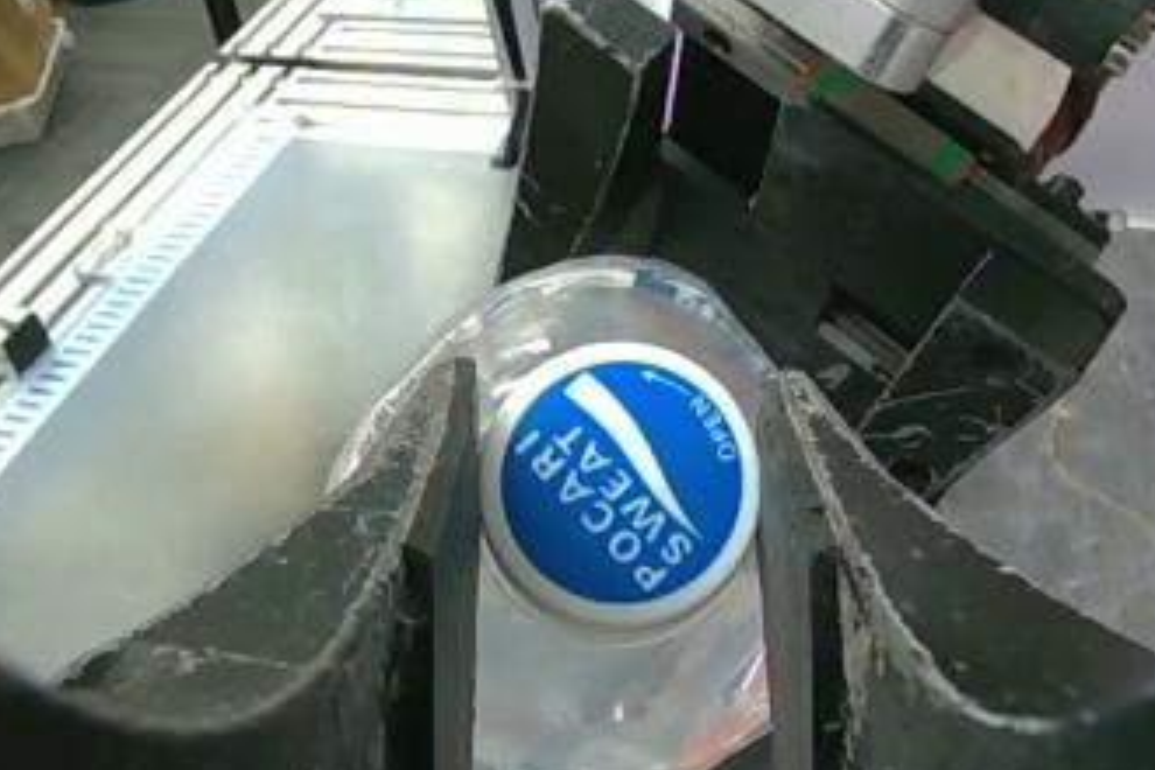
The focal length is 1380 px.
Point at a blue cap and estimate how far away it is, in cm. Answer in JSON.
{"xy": [617, 460], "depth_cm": 13.7}
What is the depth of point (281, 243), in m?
0.864
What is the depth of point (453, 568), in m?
0.092
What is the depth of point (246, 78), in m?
1.038
